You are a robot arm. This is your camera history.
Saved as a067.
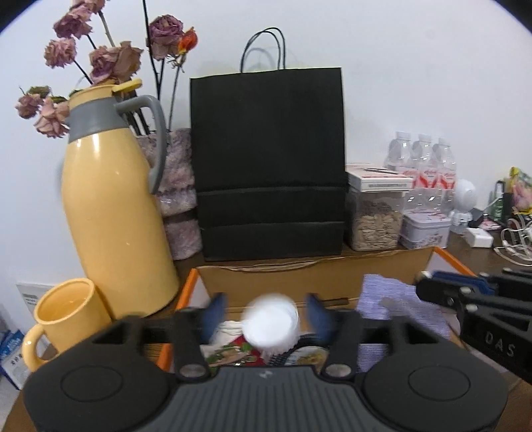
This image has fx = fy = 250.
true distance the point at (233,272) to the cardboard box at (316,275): 10cm
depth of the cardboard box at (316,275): 30cm
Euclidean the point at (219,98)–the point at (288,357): 38cm
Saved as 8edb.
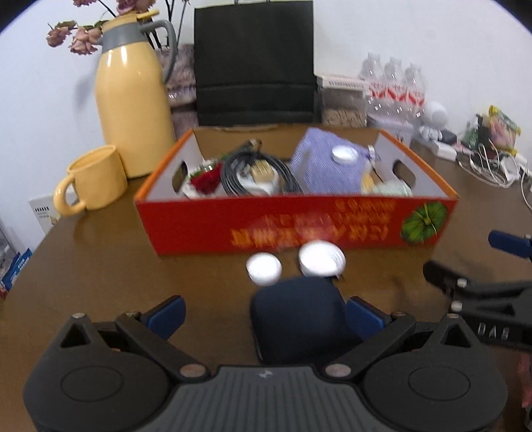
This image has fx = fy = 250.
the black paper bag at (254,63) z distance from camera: 42cm
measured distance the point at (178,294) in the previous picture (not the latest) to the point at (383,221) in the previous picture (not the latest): 37cm
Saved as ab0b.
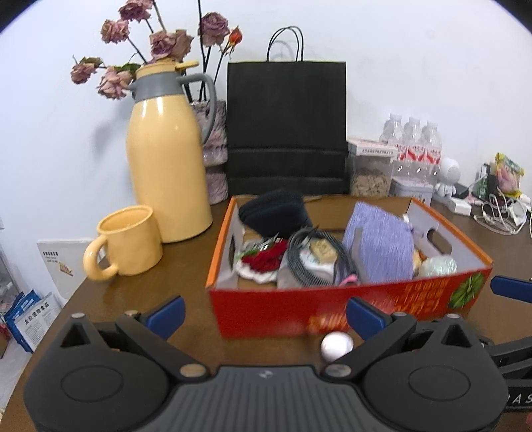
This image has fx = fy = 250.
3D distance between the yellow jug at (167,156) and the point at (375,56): 58cm
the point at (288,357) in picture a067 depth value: 18cm
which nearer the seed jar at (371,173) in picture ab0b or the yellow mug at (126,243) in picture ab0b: The yellow mug
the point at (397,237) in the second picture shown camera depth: 24cm
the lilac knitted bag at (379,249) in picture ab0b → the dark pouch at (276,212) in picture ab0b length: 14cm
